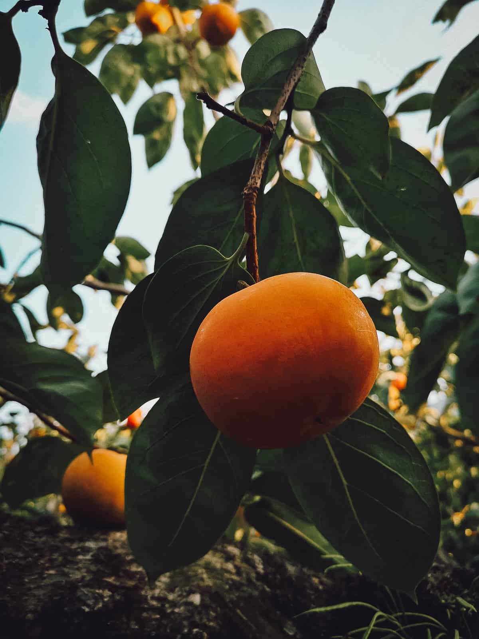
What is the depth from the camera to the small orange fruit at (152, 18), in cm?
63.5
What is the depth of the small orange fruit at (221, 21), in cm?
64.2
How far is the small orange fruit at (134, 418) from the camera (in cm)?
57.9
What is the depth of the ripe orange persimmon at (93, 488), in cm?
42.7
